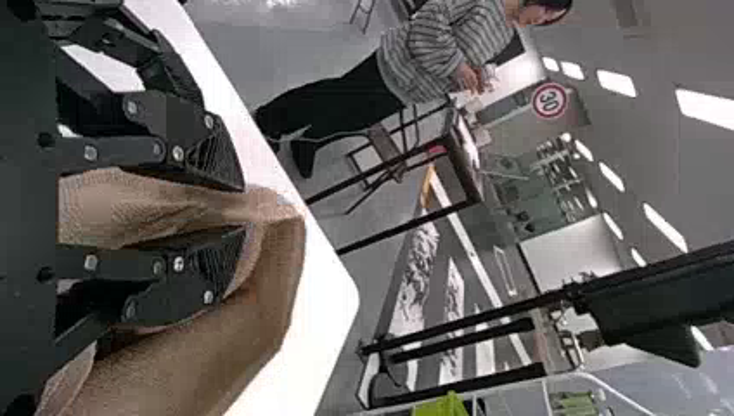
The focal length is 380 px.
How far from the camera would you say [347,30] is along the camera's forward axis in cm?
430.9

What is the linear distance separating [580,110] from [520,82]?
4.839 ft

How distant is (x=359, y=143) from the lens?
3276 mm

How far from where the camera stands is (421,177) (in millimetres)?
4788

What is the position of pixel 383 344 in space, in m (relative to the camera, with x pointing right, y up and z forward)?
(0.059, -0.749, 2.043)

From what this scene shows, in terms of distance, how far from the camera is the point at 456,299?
3.983 meters

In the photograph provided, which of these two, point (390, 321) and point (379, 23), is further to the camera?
point (379, 23)

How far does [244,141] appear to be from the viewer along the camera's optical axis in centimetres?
57.8

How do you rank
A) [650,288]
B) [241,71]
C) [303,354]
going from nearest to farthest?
[303,354], [650,288], [241,71]

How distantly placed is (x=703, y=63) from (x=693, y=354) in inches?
127.49

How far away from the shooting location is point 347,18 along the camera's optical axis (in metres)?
4.501

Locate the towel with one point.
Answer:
[269,293]

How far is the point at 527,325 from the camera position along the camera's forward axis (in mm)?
2047

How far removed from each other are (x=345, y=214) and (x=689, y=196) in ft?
15.386

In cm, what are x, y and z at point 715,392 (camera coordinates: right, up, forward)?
(161.5, -87.6, 176.3)

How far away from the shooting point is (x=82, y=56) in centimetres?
39.2

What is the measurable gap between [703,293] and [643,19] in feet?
12.439

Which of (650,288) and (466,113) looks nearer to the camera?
(650,288)
